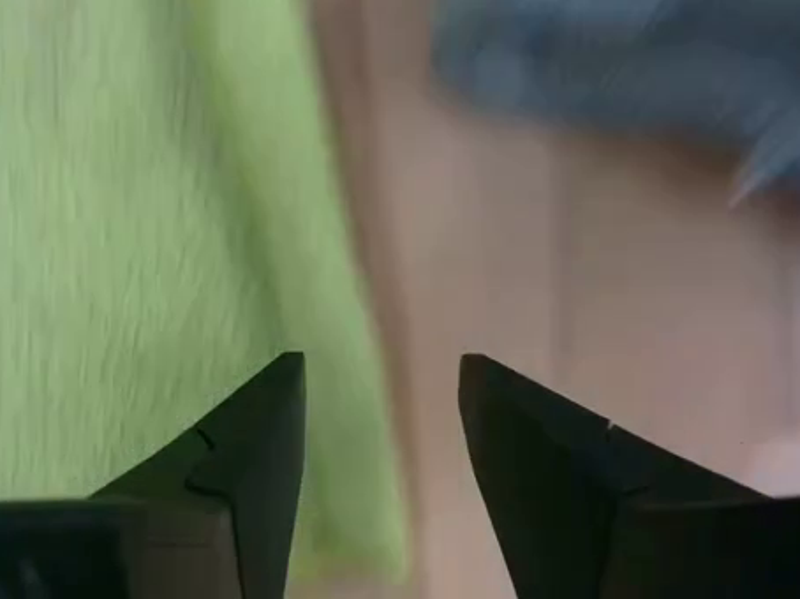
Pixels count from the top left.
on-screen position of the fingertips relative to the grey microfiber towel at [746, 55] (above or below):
below
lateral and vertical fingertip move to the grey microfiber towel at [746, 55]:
right: 8 cm, up: 6 cm
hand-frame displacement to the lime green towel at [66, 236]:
left: 8 cm, up: 2 cm, forward: 5 cm
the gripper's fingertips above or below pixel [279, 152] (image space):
below
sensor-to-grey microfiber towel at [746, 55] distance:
13 cm
